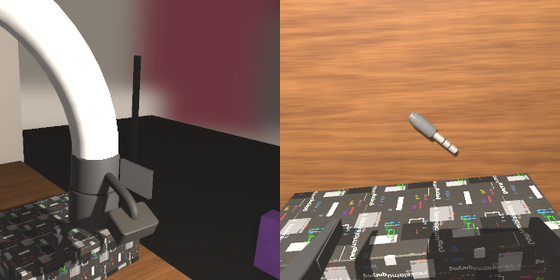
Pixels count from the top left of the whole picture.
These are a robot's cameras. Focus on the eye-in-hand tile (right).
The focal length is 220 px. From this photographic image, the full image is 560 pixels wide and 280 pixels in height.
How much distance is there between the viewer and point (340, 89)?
192 mm

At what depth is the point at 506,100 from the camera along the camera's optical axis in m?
0.189

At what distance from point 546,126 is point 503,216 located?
9.6 cm

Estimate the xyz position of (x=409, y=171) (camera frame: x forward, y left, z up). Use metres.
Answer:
(0.223, 0.010, -0.033)

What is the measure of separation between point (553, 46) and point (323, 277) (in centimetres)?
25.1

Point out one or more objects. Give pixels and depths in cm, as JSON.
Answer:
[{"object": "plug", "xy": [430, 130], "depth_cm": 19.2}, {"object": "box", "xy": [415, 238], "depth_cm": 16.1}]

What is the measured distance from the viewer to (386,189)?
0.223 metres

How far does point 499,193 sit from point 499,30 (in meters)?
0.139

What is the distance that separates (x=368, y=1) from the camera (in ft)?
0.538

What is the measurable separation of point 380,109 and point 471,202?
11.7 centimetres

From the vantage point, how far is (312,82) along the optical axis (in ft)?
0.625

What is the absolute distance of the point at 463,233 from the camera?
160mm

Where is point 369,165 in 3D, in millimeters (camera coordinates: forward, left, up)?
(222, 50, -26)

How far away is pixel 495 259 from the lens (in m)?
0.149

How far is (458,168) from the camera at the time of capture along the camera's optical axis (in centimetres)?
22.0
